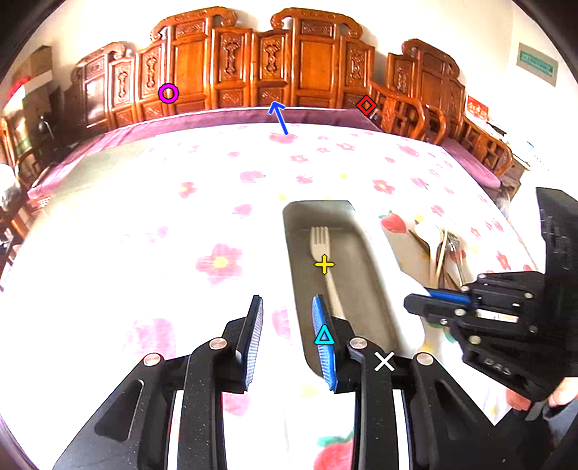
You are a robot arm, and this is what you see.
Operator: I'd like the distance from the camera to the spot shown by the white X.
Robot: 6.5 cm
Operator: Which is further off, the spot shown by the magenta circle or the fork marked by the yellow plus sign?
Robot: the spot shown by the magenta circle
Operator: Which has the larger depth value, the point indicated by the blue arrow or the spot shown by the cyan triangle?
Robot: the point indicated by the blue arrow
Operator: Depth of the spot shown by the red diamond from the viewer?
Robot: 105.8 cm
